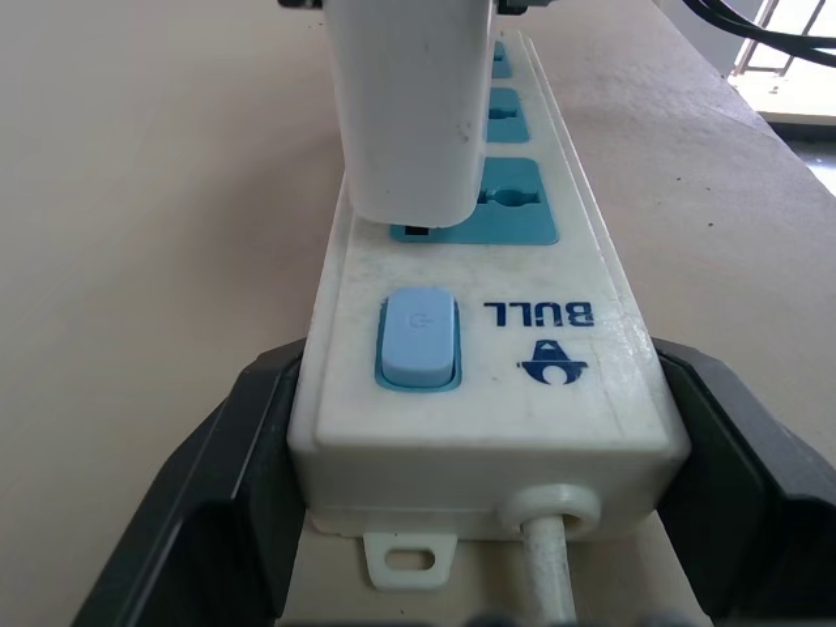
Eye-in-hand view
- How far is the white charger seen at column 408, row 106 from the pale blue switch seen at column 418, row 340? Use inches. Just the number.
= 1.4
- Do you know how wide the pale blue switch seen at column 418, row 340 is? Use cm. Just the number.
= 1.1
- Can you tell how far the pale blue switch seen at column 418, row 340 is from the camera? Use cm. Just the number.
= 7.9
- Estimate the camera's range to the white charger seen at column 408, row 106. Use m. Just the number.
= 0.075
